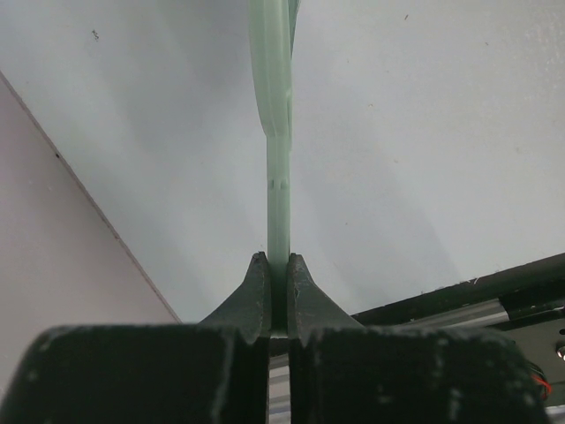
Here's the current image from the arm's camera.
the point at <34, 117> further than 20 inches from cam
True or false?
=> false
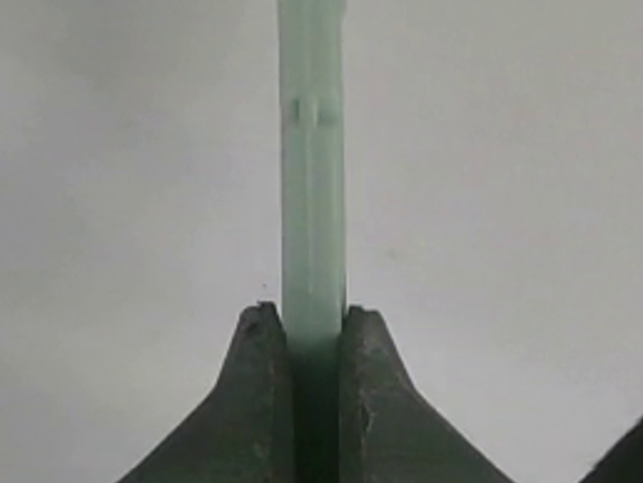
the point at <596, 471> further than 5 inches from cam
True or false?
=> true
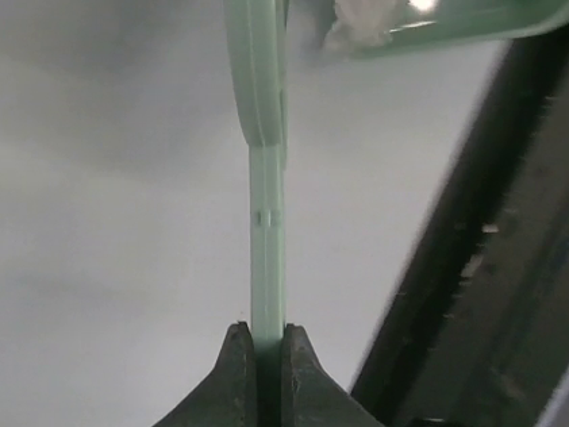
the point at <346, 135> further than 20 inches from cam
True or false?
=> false
